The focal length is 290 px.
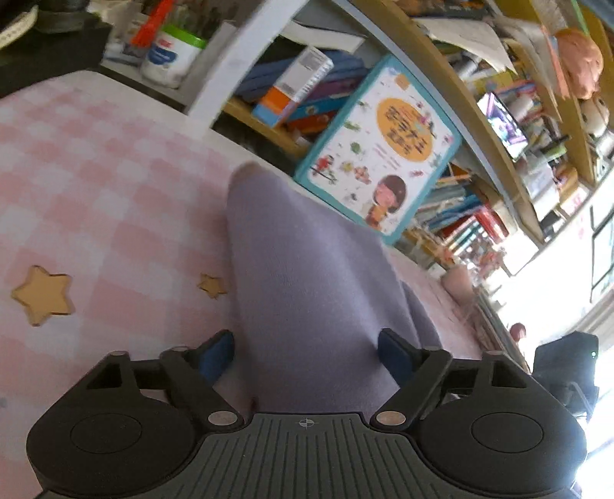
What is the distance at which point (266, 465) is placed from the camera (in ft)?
0.15

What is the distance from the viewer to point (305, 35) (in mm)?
323

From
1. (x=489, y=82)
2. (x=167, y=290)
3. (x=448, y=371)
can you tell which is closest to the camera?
(x=448, y=371)

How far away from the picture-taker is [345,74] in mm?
411

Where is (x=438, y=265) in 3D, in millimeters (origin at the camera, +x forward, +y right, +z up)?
(658, 322, -2)

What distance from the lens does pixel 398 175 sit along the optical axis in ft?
1.58

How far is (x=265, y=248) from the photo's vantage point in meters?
0.15

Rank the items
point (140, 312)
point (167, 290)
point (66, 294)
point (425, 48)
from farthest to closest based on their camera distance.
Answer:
point (425, 48) > point (167, 290) > point (140, 312) > point (66, 294)

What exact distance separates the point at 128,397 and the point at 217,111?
39.7cm

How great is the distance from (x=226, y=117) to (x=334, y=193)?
0.732 ft

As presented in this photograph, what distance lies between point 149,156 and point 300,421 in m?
0.26

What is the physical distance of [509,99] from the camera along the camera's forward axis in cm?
44.2

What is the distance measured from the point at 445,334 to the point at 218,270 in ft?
1.31

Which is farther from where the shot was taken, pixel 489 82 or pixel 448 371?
pixel 489 82

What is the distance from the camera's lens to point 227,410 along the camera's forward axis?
0.06 metres

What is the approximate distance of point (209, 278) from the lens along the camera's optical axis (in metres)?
0.19

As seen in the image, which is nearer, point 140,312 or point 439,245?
point 140,312

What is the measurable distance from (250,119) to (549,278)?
1867 mm

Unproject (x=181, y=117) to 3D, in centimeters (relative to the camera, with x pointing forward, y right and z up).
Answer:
(33.0, -17.4, 20.2)

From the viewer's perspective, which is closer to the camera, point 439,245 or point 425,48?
point 425,48

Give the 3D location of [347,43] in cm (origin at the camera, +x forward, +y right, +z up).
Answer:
(34.2, 6.1, 34.0)

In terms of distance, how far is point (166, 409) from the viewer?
0.06m

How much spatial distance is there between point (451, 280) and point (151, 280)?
2.176 feet
